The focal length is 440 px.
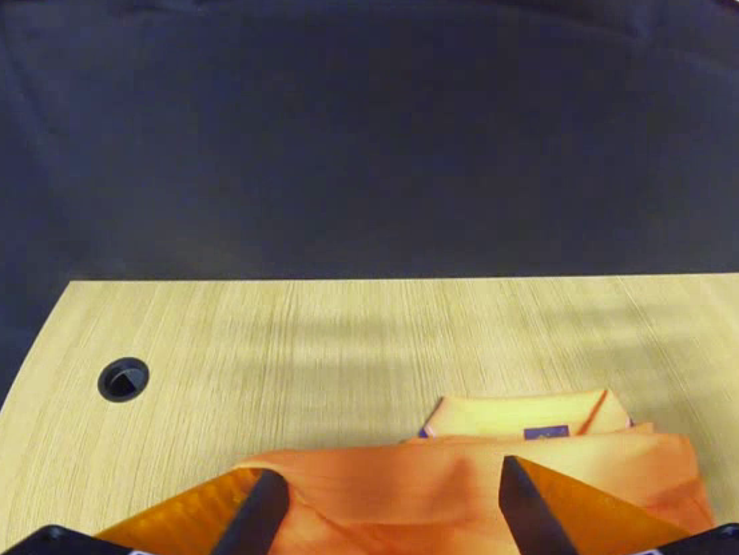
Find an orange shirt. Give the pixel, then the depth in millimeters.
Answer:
(416, 554), 235 millimeters

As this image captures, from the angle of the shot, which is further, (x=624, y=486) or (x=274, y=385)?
(x=274, y=385)

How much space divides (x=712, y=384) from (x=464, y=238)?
0.343 metres

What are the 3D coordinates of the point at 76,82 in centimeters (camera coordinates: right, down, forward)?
(-25.9, -19.3, 27.2)

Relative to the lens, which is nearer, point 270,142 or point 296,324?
point 270,142

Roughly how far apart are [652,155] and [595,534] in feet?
1.193

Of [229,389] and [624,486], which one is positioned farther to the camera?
[229,389]

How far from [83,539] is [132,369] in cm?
37.4

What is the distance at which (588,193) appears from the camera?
34.9 centimetres

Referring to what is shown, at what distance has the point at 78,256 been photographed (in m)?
0.432

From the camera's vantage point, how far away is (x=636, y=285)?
0.484 metres

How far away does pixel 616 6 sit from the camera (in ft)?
0.688

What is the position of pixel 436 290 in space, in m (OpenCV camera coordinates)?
(0.077, 0.017, 0.488)

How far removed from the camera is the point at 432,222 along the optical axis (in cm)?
38.3

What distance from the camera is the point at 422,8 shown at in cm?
23.8

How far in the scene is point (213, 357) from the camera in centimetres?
40.8

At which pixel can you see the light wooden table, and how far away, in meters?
[337,352], 0.416 meters

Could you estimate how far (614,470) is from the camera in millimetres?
262

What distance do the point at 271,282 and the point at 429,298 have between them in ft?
0.608
